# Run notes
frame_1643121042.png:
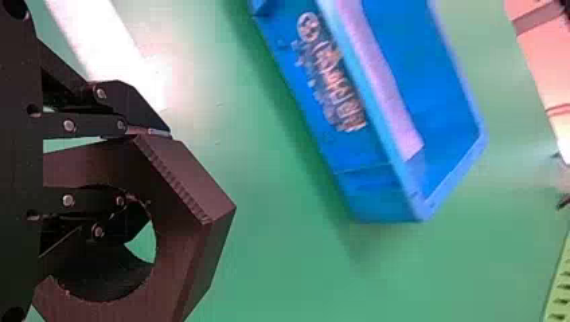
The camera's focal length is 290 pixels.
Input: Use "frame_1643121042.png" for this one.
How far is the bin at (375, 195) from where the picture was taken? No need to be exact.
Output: 34 cm
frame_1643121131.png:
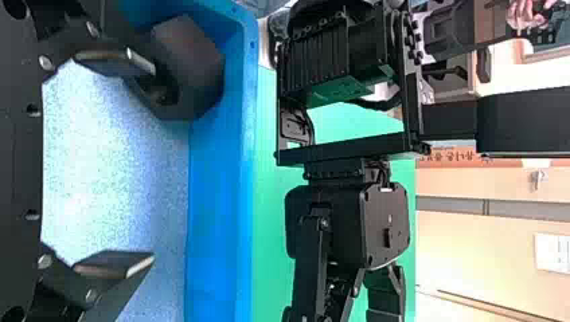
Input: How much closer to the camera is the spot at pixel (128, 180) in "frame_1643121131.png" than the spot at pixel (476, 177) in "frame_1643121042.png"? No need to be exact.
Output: 31 cm
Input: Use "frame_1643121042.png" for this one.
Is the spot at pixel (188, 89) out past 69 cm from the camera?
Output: Nope
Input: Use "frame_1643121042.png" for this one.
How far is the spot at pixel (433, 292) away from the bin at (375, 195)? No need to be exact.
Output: 25 cm
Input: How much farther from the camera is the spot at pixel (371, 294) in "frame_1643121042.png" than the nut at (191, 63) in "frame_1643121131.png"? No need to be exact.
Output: 13 cm
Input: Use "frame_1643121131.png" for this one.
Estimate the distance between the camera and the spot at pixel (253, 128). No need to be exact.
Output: 30 cm
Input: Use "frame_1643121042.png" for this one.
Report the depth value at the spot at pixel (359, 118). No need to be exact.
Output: 31 cm
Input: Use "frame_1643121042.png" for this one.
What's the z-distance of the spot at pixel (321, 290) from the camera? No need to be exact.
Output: 35 cm
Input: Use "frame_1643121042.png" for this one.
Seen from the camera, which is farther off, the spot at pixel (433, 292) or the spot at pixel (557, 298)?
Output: The spot at pixel (557, 298)
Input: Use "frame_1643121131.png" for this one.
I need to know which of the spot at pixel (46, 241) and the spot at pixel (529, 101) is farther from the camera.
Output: The spot at pixel (46, 241)
